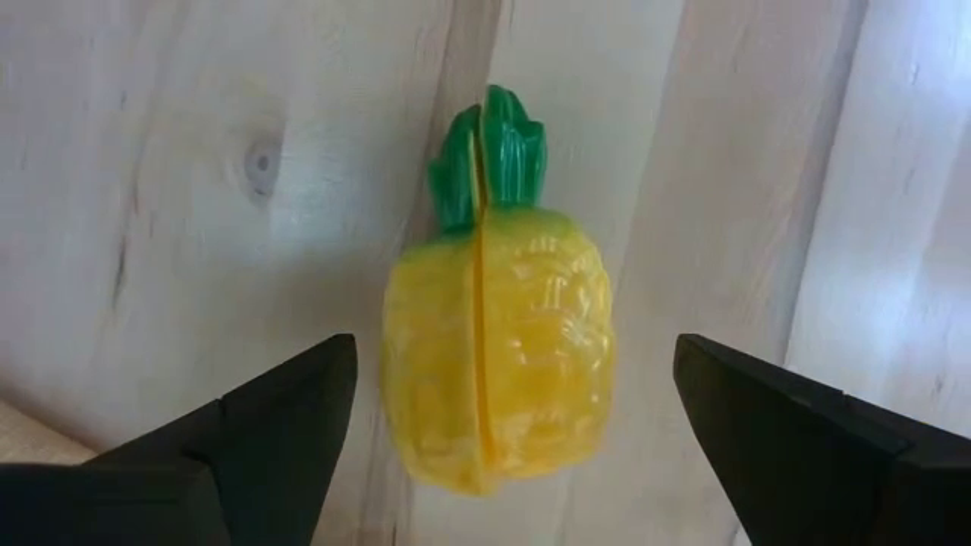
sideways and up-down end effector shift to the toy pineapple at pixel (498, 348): 0.8 cm left / 1.3 cm up.
